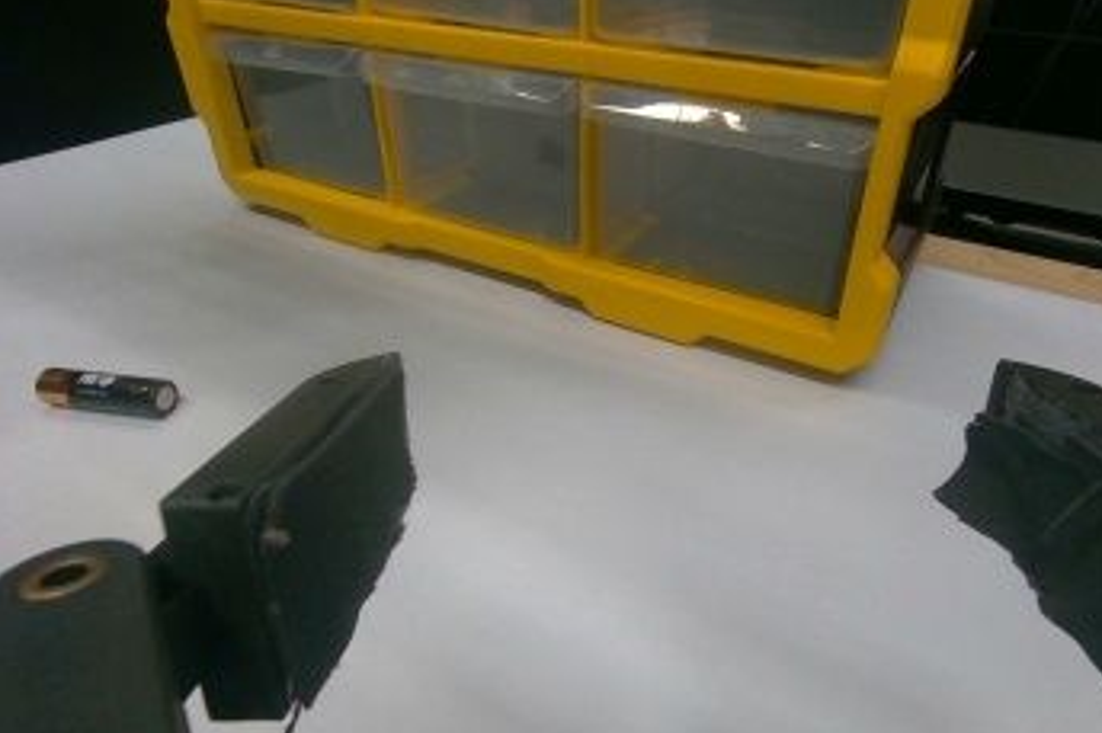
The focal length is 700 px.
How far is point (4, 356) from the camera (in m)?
0.294
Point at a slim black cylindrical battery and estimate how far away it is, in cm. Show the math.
Position in the image: (75, 388)
Edges: (36, 383), (176, 401)
Span in pixels = √((176 − 36)² + (401 − 383)²) = 141 px
Actual span ≈ 5.2 cm
Depth = focal length × actual span ÷ span in pixels = 700 × 5.2 ÷ 141 = 25.8 cm
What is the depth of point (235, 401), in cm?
27.2
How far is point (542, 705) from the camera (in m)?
0.173
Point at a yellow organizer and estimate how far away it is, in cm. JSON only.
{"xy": [623, 136], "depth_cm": 29.1}
